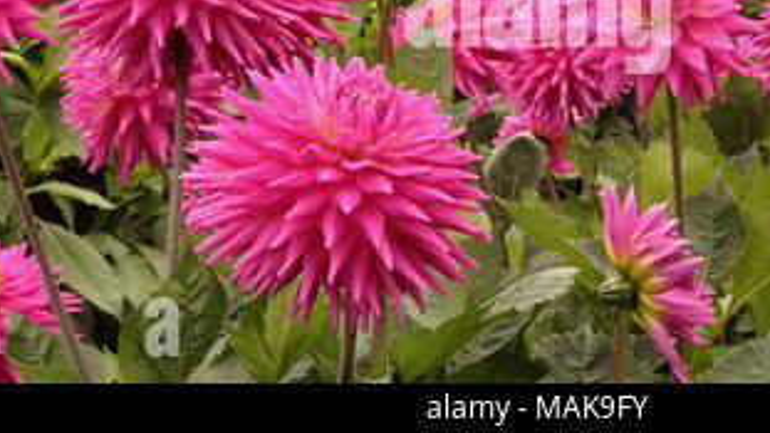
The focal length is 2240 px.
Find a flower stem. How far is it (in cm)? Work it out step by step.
Pixel: (177, 152)
Edges: (172, 275), (181, 35)
Size in the image = √((181 - 172)² + (275 - 35)²) = 240 px
Real size ≈ 18.6 cm
Depth = focal length · real size / size in the image = 2240 · 18.6 / 240 = 173.6 cm
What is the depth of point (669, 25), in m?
1.795
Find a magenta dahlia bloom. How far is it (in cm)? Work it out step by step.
Pixel: (335, 189)
Edges: (196, 162), (486, 233)
Size in the image = √((486 - 196)² + (233 - 162)²) = 299 px
Real size ≈ 20.1 cm
Depth = focal length · real size / size in the image = 2240 · 20.1 / 299 = 150.6 cm
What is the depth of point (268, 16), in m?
1.695
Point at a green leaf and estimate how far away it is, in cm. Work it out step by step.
Pixel: (174, 327)
Edges: (132, 382), (211, 273)
Size in the image = √((211 - 132)² + (382 - 273)²) = 135 px
Real size ≈ 10.2 cm
Depth = focal length · real size / size in the image = 2240 · 10.2 / 135 = 169.2 cm
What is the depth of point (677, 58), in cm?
180.2
